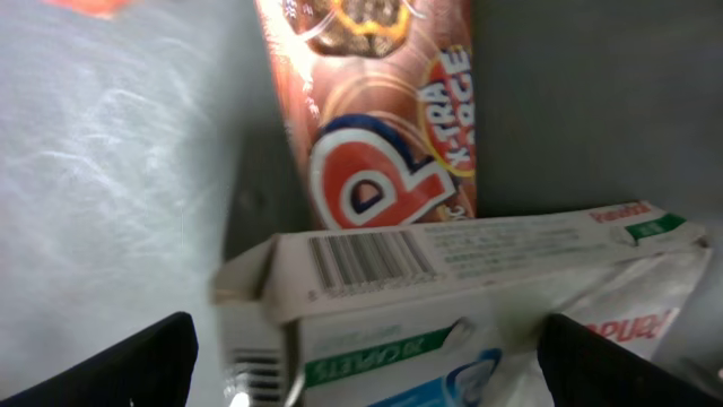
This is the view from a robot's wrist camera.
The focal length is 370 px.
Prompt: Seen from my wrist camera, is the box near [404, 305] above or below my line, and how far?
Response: 0.9 inches up

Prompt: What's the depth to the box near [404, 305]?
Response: 2.8 inches

